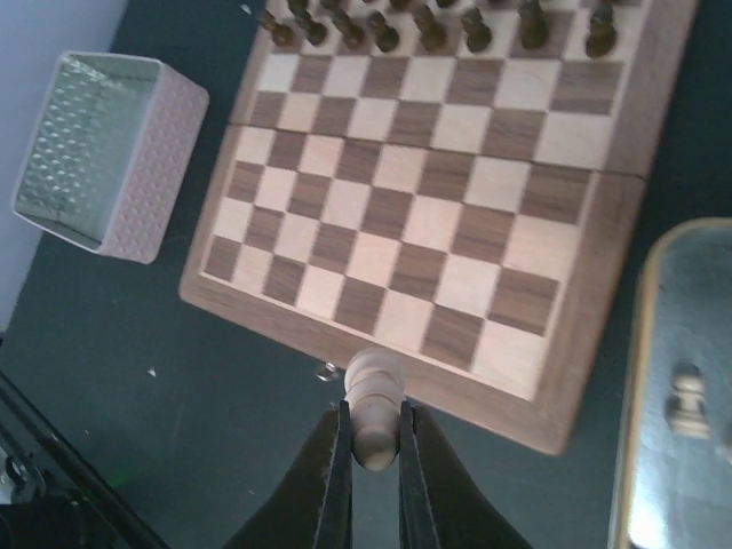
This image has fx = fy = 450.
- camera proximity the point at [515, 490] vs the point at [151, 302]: point at [515, 490]
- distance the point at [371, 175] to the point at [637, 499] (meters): 0.23
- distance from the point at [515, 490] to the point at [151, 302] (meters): 0.33
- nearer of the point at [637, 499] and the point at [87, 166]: point at [637, 499]
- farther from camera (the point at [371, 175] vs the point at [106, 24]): point at [106, 24]
